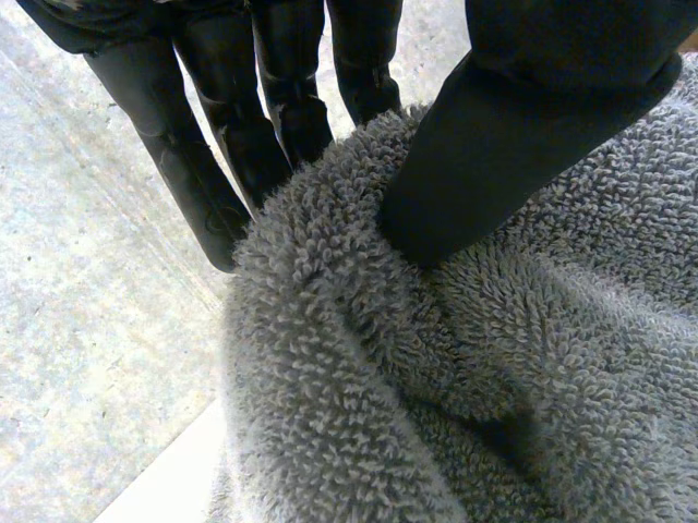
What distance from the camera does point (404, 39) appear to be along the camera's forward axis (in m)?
0.88

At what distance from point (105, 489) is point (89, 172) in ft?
1.43

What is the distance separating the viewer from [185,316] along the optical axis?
64.4cm

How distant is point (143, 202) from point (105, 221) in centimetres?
5.8

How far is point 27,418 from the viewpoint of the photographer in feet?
1.78

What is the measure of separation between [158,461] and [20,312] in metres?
0.27

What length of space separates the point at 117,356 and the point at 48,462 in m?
0.15

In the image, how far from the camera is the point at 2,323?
532 mm

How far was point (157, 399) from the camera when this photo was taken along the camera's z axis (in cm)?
62.0

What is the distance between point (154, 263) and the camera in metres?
0.62

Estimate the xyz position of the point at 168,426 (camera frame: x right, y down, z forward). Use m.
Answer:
(-0.267, 0.238, 0.625)

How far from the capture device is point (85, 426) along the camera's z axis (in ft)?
1.88

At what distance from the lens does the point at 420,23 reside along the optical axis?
906 mm

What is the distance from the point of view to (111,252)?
0.60 m

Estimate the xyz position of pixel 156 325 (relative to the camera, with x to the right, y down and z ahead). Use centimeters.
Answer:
(-28.3, 8.8, 62.3)

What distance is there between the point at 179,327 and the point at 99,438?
17.9 centimetres

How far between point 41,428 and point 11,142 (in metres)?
0.37

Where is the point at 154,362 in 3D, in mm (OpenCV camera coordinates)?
(-284, 141, 619)
